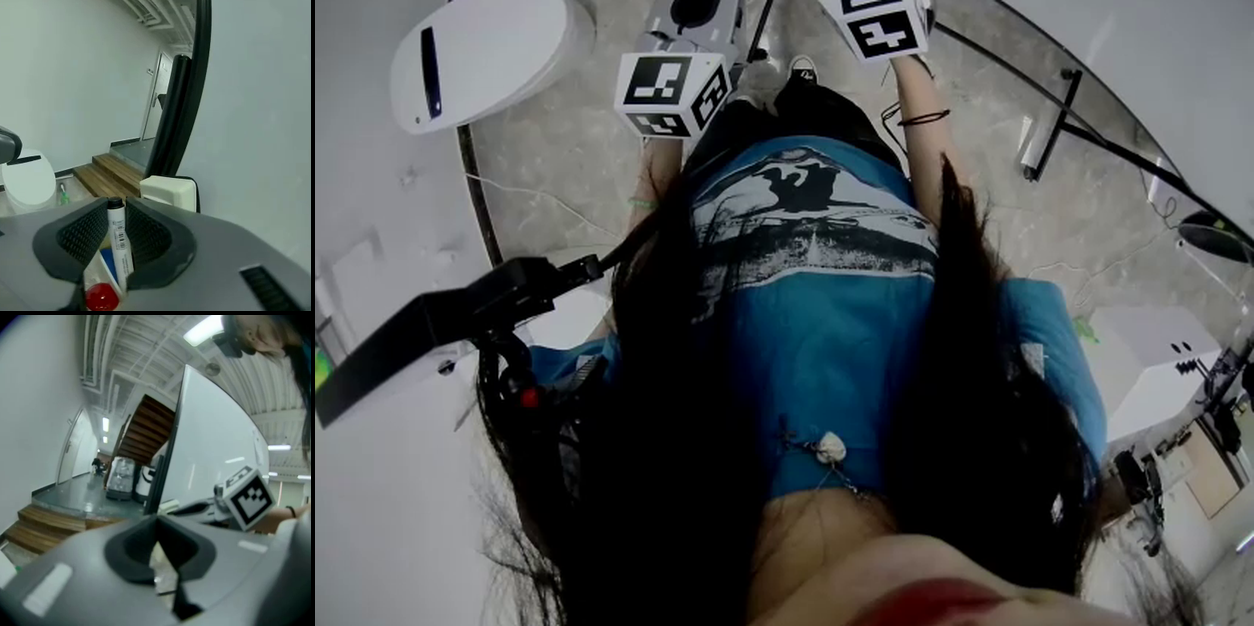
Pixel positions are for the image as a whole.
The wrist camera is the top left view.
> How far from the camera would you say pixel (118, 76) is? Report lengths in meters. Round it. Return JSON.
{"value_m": 1.49}
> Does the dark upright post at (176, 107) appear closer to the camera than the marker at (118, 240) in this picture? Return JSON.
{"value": false}
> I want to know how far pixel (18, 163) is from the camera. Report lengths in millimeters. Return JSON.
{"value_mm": 603}
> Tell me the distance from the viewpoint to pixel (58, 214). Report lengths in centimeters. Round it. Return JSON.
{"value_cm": 6}
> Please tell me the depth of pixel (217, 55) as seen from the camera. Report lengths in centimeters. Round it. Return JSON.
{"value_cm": 10}
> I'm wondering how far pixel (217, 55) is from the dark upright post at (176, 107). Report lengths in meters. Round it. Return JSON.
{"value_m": 0.07}
